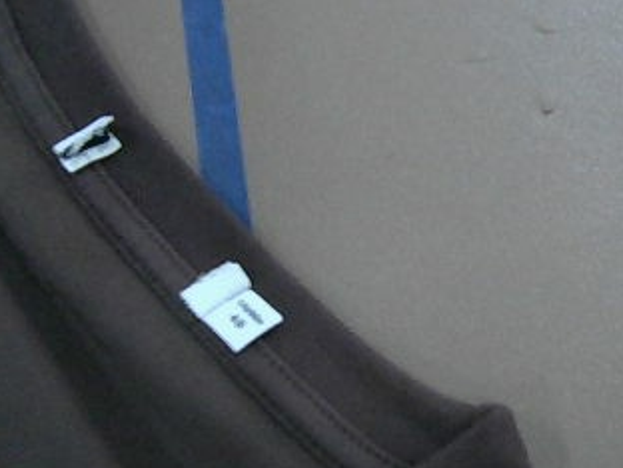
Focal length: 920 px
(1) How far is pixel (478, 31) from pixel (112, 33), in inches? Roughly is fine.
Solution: 4 in
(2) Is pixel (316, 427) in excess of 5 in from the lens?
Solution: yes
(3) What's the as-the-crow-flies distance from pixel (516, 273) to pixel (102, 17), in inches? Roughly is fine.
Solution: 5 in
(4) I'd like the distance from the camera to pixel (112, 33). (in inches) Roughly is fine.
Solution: 9 in
